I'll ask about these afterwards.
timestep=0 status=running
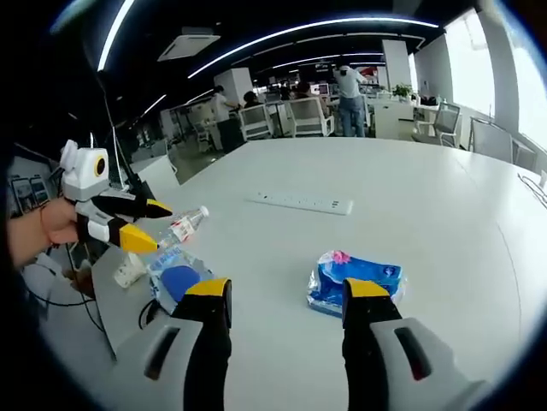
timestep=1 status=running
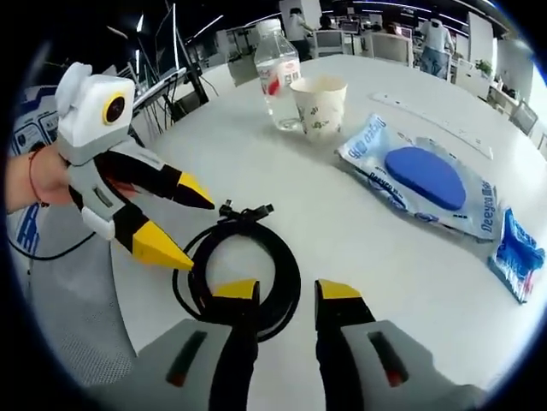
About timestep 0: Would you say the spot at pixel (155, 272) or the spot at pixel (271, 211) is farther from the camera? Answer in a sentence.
The more distant is the spot at pixel (271, 211).
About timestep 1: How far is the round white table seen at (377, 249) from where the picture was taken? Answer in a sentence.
The round white table seen at (377, 249) sits about 13.3 cm away.
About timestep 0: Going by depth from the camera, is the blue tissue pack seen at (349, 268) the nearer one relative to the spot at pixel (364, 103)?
Yes
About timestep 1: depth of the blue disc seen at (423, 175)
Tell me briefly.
14.8 cm, roughly.
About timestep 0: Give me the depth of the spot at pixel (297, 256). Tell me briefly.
About 31.9 cm from the camera.
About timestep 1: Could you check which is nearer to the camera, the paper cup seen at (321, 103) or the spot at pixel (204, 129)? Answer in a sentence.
The closer one is the paper cup seen at (321, 103).
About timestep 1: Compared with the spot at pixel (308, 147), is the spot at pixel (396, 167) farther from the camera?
No
